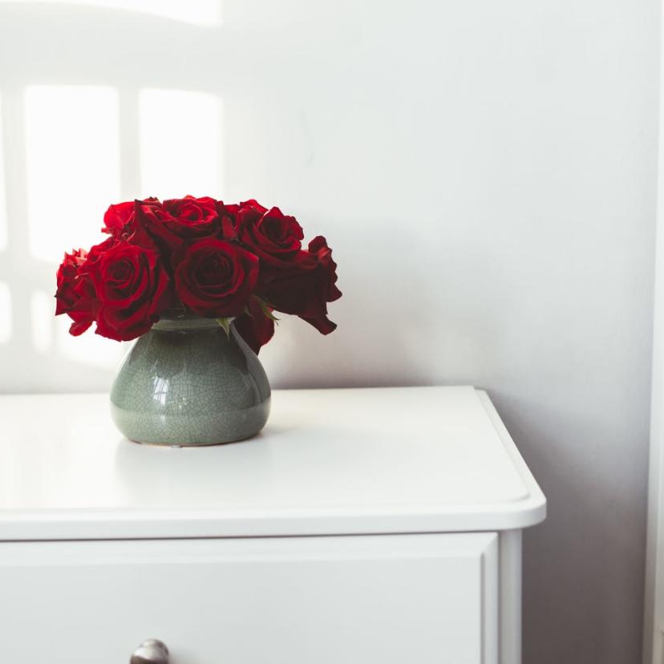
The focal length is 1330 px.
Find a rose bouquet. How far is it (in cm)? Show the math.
Position in the image: (196, 270)
Opposite edges: (57, 274), (334, 266)
Size in the image = √((334 − 57)² + (274 − 266)²) = 277 px
Actual size ≈ 22.3 cm
Distance = focal length × actual size / size in the image = 1330 × 22.3 / 277 = 107.1 cm
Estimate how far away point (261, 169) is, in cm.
131.6
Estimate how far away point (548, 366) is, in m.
1.358
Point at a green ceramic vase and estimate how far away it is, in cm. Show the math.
Position in the image: (189, 386)
Opposite edges: (112, 387), (267, 383)
Size in the image = √((267 − 112)² + (387 − 383)²) = 155 px
Actual size ≈ 13.0 cm
Distance = focal length × actual size / size in the image = 1330 × 13.0 / 155 = 111.5 cm
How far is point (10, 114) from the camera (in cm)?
130.3
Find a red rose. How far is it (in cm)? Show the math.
Position in the image: (126, 289)
Opposite edges: (121, 242), (131, 338)
Size in the image = √((131 − 121)² + (338 − 242)²) = 97 px
Actual size ≈ 7.6 cm
Distance = focal length × actual size / size in the image = 1330 × 7.6 / 97 = 104.2 cm
